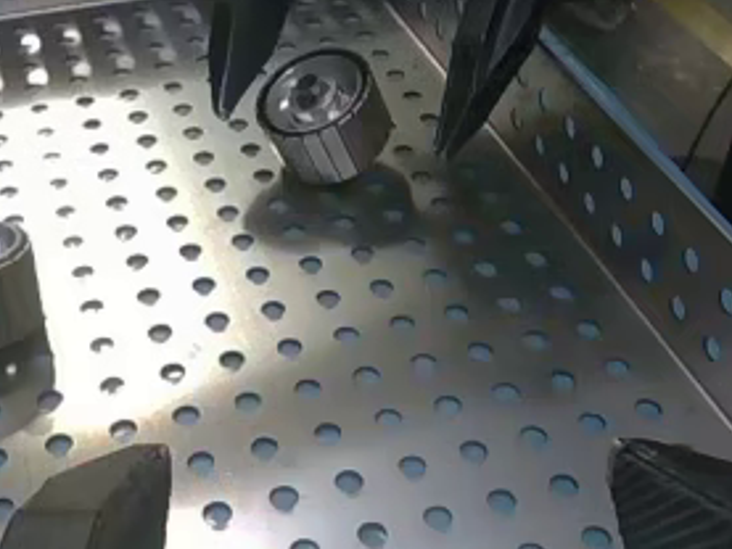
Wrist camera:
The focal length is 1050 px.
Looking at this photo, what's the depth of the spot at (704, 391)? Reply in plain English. Relative to the camera, the spot at (704, 391) sits at a depth of 9.8 inches.
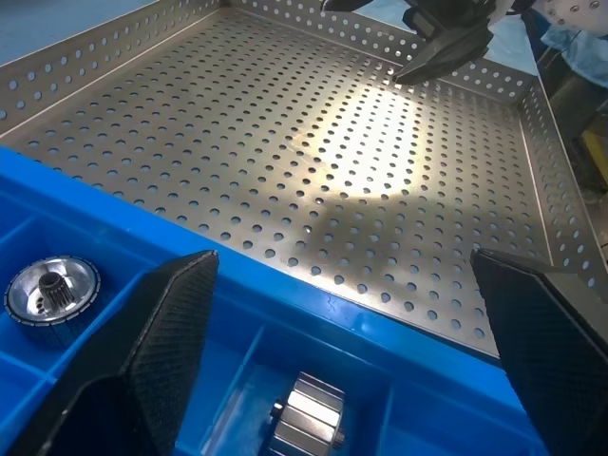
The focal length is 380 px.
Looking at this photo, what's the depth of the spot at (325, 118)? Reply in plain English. Relative to the camera, the spot at (325, 118) sits at a depth of 14.0 inches.
